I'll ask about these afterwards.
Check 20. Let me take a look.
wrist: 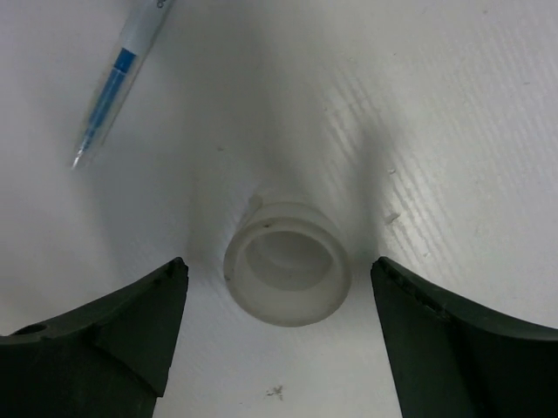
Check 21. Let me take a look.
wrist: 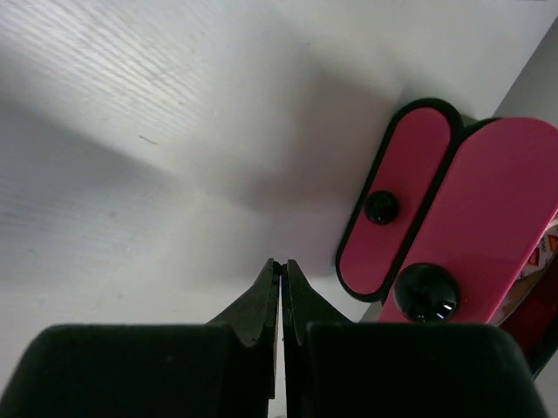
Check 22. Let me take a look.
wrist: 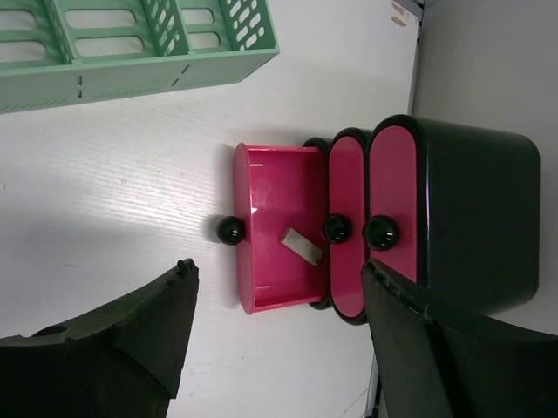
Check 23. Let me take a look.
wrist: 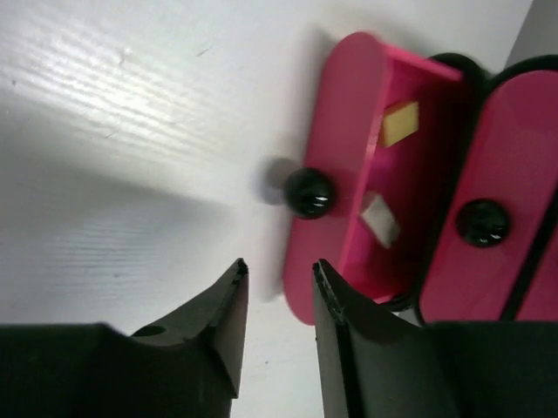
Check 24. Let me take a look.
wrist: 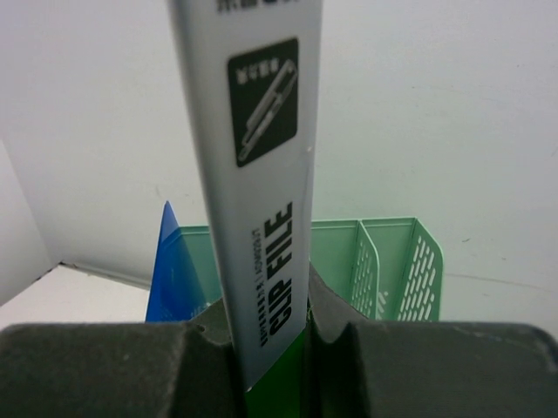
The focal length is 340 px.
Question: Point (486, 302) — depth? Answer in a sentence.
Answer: The picture puts point (486, 302) at a depth of 56.5 cm.

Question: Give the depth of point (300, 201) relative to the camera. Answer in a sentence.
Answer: In camera coordinates, point (300, 201) has a depth of 6.7 cm.

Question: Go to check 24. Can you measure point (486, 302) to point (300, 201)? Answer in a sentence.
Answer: A string stretched from point (486, 302) to point (300, 201) would measure 62.0 cm.

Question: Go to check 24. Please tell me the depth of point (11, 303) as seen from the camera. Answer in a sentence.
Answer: Seen from the camera, point (11, 303) lies at a depth of 68.4 cm.

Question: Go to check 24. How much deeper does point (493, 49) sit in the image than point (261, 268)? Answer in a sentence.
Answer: Point (493, 49) is farther from the camera than point (261, 268) by 35.1 cm.

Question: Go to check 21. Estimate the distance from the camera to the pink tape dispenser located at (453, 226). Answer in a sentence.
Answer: The picture puts the pink tape dispenser located at (453, 226) at a depth of 20.8 cm.

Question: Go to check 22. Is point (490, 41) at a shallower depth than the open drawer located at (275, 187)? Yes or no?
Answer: No

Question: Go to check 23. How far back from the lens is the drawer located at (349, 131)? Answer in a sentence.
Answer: The range from the camera to the drawer located at (349, 131) is 18.6 cm.

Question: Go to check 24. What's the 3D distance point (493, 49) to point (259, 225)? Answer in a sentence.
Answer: As the crow flies, point (493, 49) to point (259, 225) is 48.8 cm.

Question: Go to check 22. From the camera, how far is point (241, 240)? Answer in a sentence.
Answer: The distance from the camera to point (241, 240) comes out to 35.3 cm.

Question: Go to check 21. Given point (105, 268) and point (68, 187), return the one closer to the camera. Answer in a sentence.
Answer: From the camera's viewpoint, the closer of point (105, 268) and point (68, 187) is point (68, 187).

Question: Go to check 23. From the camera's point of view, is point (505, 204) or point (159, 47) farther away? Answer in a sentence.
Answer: Depth comparison of point (159, 47) and point (505, 204): the farther is point (505, 204).

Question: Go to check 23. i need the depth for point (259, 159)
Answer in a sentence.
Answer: From the look of it, point (259, 159) is 19.3 cm from the camera.

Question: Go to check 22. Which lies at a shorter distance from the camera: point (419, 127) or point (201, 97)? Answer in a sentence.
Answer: Between point (419, 127) and point (201, 97), the one that comes first in depth is point (419, 127).

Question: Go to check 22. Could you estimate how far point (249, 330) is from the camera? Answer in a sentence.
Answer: Point (249, 330) lies at roughly 39.1 cm from the camera.

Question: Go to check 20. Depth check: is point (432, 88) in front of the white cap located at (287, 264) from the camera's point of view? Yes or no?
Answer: Yes

